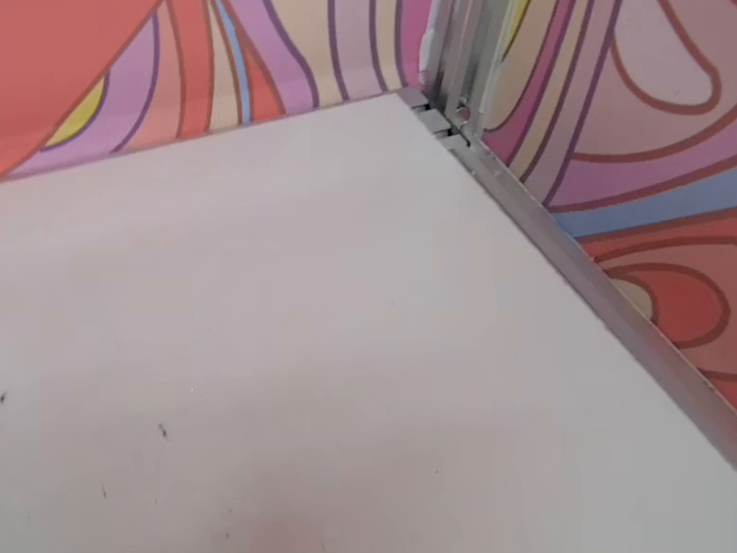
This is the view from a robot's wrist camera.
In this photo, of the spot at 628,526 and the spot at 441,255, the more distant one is the spot at 441,255.
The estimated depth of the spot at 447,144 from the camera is forty-two centimetres.
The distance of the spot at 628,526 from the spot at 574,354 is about eight centimetres.
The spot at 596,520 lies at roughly twenty-five centimetres from the camera.
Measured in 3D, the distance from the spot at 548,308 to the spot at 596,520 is eleven centimetres.
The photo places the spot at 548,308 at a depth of thirty-three centimetres.
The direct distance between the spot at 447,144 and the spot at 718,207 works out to fifteen centimetres.
